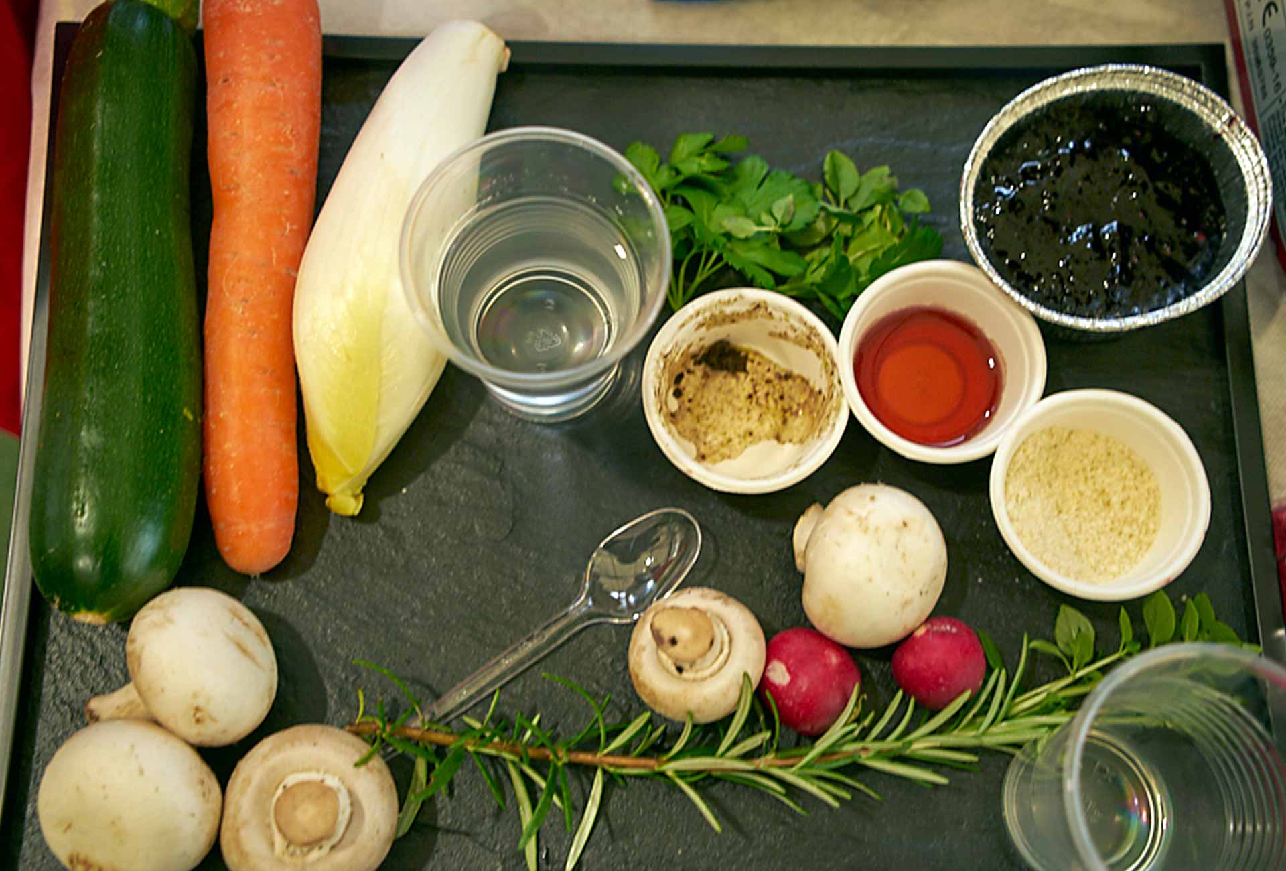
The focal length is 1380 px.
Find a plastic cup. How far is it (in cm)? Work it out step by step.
Location: (536, 266)
Edge pixels: (508, 130), (567, 419)
Span in the image = √((567 - 508)² + (419 - 130)²) = 295 px
True span ≈ 8.3 cm
Depth = focal length × true span / span in the image = 1380 × 8.3 / 295 = 38.8 cm
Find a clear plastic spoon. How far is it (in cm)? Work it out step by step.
Location: (599, 598)
Edge pixels: (412, 725), (694, 521)
Span in the image = √((694 - 412)² + (725 - 521)²) = 348 px
True span ≈ 9.9 cm
Depth = focal length × true span / span in the image = 1380 × 9.9 / 348 = 39.3 cm
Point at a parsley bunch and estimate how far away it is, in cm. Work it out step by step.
Location: (781, 223)
Edge pixels: (619, 181), (940, 251)
Span in the image = √((940 - 619)² + (251 - 181)²) = 329 px
True span ≈ 9.5 cm
Depth = focal length × true span / span in the image = 1380 × 9.5 / 329 = 39.8 cm
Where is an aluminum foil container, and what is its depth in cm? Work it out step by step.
Location: (1183, 124)
Edge pixels: (964, 165), (1270, 185)
Span in the image = √((1270 - 964)² + (185 - 165)²) = 307 px
True span ≈ 8.6 cm
Depth = focal length × true span / span in the image = 1380 × 8.6 / 307 = 38.7 cm
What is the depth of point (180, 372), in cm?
38.4
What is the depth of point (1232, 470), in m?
0.41
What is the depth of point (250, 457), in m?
0.39
